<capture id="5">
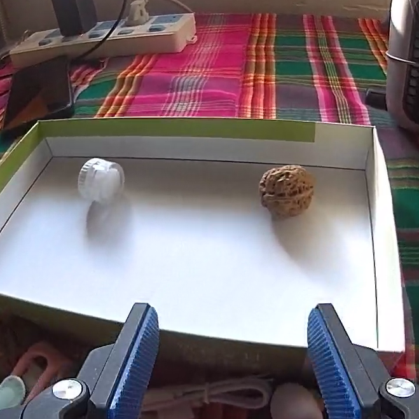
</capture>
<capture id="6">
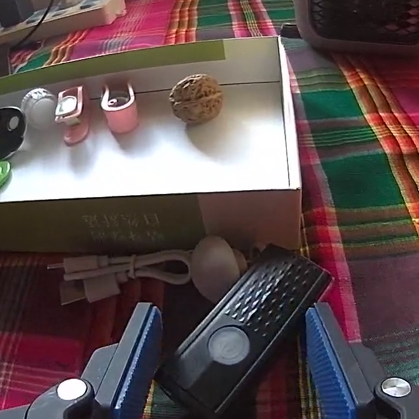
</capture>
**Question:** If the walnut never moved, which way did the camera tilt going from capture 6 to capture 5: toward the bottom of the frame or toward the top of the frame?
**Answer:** Toward the top of the frame.

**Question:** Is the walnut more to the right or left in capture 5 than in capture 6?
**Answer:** Right.

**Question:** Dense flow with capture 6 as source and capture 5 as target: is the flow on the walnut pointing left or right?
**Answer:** Right.

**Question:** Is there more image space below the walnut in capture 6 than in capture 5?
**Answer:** Yes.

